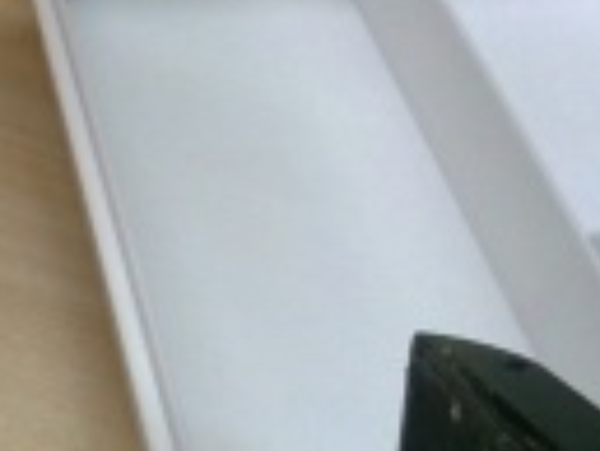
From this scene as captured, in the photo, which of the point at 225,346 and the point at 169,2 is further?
the point at 169,2

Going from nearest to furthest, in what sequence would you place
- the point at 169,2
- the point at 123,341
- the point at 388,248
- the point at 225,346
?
the point at 123,341 < the point at 225,346 < the point at 388,248 < the point at 169,2

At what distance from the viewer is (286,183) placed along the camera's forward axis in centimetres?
21.0

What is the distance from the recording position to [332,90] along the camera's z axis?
229mm

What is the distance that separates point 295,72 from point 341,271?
0.054 meters

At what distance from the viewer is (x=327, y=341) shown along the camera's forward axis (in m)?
0.187

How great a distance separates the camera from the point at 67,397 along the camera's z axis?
0.168 meters

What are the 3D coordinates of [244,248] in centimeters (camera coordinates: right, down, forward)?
(-1.1, 0.5, 19.7)

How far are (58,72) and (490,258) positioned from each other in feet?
0.291

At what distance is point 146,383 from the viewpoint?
0.142 metres

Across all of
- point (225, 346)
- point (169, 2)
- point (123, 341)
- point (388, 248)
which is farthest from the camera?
point (169, 2)

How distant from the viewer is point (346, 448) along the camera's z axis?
174 mm

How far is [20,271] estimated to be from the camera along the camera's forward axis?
7.19 inches

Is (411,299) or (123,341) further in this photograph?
(411,299)

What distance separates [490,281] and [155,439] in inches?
3.49

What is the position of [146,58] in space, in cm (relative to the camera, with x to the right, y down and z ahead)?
(-3.4, -3.6, 22.4)

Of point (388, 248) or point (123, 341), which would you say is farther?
point (388, 248)

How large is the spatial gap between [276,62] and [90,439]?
0.101 m

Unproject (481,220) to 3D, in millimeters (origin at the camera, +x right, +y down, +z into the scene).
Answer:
(33, 0, 207)

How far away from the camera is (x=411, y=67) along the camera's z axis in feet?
0.744

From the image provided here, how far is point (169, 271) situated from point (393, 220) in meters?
0.047

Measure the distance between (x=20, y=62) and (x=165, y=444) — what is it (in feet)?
0.368

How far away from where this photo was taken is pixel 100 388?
6.73 inches
